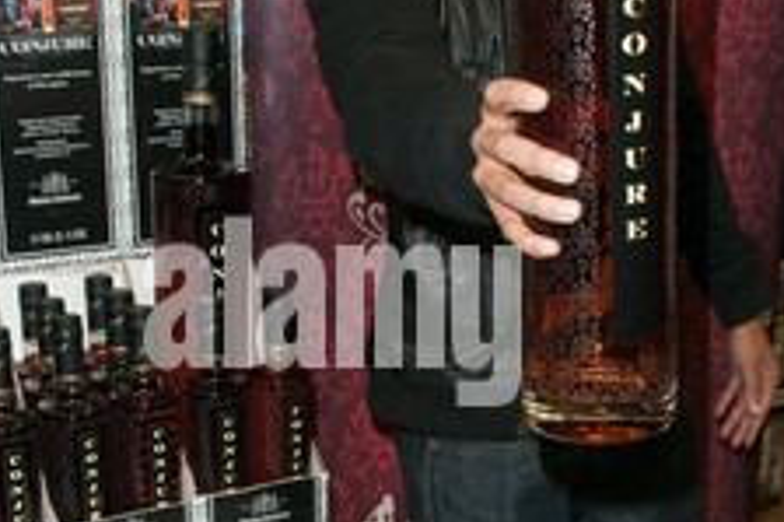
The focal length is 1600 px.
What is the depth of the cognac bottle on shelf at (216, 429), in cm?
182.5
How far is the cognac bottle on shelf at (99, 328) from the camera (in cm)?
178.8
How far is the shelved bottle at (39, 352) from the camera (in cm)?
175.6
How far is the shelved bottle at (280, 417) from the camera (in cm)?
185.3
